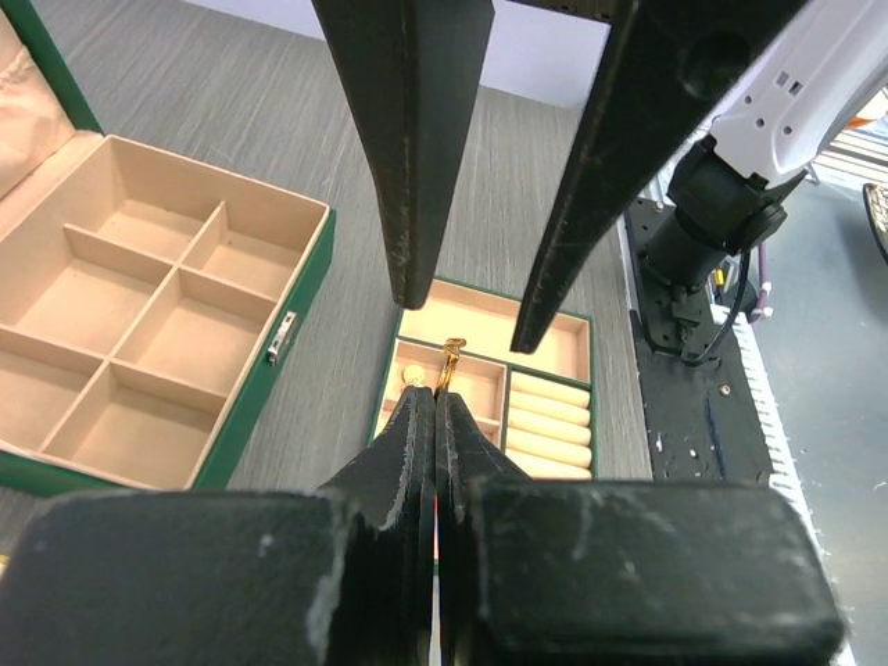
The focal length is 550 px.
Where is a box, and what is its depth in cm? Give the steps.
Position in the image: (532, 401)
Edge pixels: (390, 354), (593, 404)
Apparent size = √((593 - 390)² + (404 - 354)²) = 209 px
True size ≈ 15.3 cm
Distance = focal length × true size / apparent size = 550 × 15.3 / 209 = 40.3 cm
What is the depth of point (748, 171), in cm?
39.2
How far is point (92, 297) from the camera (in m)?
0.368
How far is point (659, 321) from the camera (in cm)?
48.4
